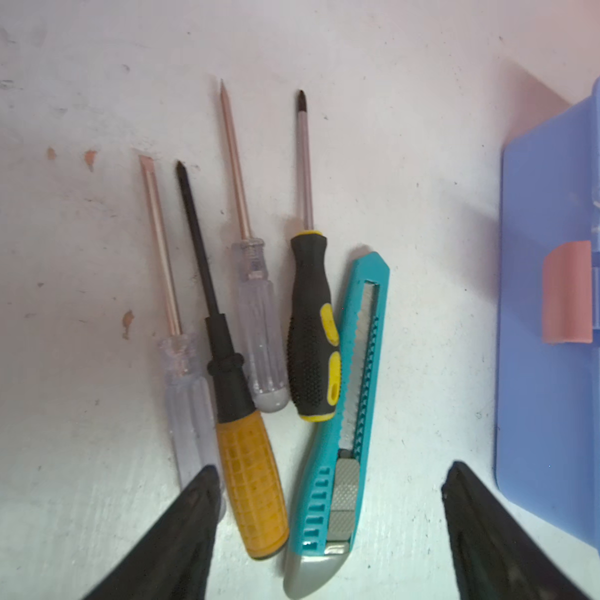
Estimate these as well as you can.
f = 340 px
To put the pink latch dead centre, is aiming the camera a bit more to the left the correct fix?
no
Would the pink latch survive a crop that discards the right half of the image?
no
